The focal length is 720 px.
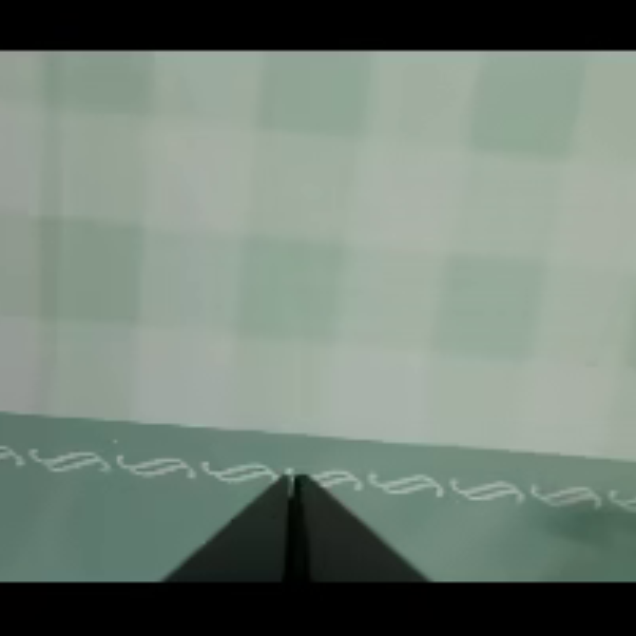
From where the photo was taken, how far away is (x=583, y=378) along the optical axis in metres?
0.32

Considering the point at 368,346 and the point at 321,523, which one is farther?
the point at 368,346

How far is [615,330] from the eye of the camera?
31.8 centimetres

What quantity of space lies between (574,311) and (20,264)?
0.23 metres

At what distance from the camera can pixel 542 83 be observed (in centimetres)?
29.5

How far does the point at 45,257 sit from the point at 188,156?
0.07 m

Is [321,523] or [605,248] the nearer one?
[321,523]

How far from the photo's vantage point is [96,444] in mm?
305

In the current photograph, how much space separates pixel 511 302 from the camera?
1.022ft

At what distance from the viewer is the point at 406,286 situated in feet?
1.00

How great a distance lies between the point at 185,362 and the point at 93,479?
2.61 inches

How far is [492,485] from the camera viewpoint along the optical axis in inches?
12.85

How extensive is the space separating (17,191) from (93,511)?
138mm

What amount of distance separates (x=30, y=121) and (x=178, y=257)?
0.08 meters

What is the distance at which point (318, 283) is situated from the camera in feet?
0.99

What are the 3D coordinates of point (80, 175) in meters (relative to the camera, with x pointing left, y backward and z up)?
(0.093, -0.284, 0.056)

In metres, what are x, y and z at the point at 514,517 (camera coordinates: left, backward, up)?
(-0.089, -0.329, -0.091)

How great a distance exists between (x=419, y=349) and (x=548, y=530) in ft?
0.35

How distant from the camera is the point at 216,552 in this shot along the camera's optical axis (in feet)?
0.46

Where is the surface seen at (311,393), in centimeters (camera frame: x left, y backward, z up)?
(0.3, -31.0, -3.3)

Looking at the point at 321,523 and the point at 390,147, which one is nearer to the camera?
the point at 321,523
